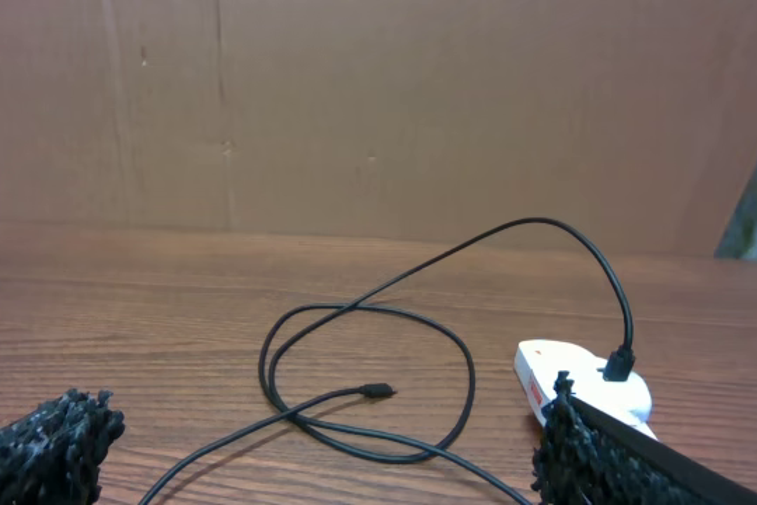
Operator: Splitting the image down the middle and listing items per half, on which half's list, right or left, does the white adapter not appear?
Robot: Left.
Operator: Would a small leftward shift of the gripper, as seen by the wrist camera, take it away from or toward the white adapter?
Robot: Away from.
